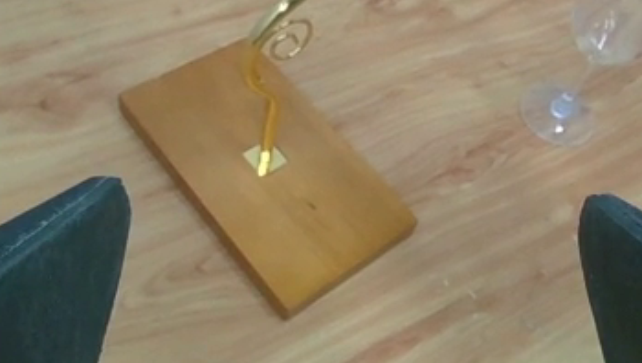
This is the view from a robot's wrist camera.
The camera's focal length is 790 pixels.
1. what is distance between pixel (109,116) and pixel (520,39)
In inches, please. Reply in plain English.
Looks like 14.9 in.
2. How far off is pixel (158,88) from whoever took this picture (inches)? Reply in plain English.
Depth: 23.9 in.
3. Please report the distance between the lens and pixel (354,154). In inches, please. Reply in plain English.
Roughly 23.6 in from the viewpoint.
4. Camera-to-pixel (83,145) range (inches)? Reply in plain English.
23.3 in, roughly.
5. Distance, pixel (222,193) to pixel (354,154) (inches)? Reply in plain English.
Approximately 4.1 in.
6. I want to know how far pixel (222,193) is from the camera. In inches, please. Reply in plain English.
Depth: 22.2 in.
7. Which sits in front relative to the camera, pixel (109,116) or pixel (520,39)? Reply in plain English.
Pixel (109,116) sits closer.
